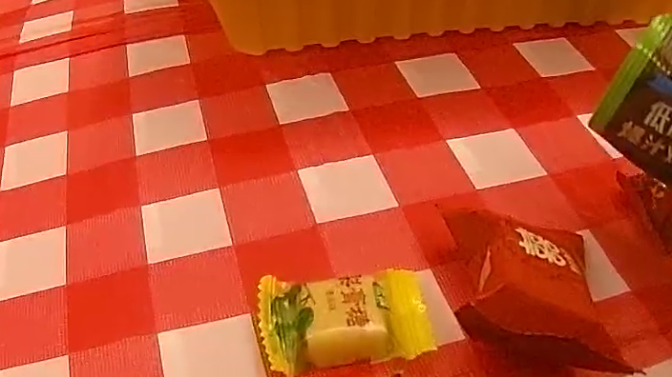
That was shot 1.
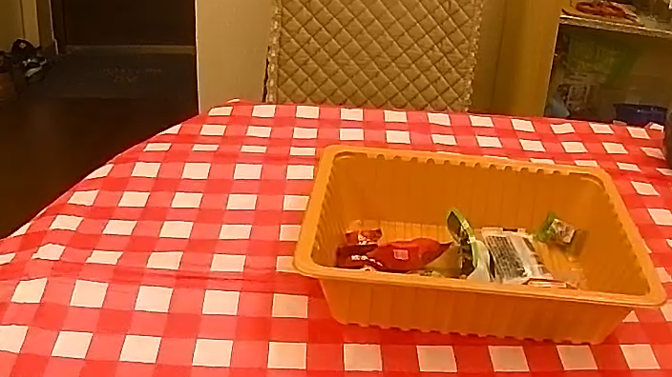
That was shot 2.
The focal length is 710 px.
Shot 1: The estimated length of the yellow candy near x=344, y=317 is 46 millimeters.
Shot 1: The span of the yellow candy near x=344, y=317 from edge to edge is 24 millimeters.
